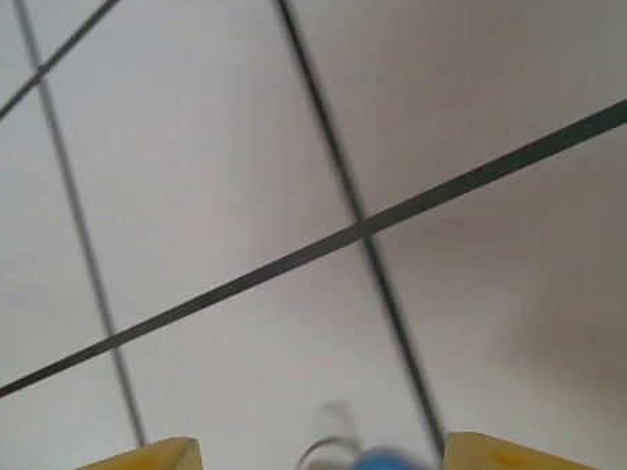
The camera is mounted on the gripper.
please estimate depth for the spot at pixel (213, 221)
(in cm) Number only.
15.2
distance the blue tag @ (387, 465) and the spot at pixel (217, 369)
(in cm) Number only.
5.6
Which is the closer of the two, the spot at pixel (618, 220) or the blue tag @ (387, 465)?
spot at pixel (618, 220)
